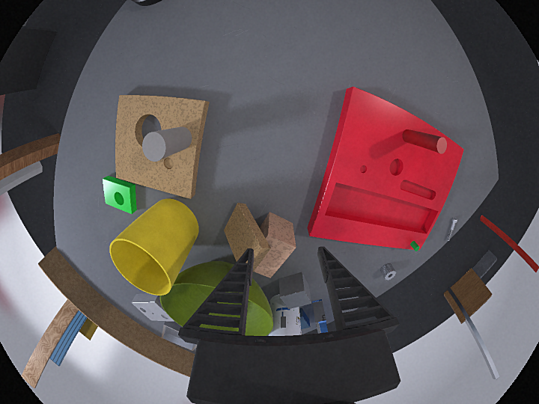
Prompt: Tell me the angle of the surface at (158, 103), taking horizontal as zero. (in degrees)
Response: 0 deg

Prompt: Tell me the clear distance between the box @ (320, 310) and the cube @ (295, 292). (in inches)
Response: 2.0 in

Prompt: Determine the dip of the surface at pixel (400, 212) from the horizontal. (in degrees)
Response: 0 deg

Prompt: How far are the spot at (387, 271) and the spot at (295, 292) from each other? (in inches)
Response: 6.5 in

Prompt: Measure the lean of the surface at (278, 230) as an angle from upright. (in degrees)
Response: 0 deg

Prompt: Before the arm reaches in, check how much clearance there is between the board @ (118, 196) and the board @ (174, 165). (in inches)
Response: 0.4 in

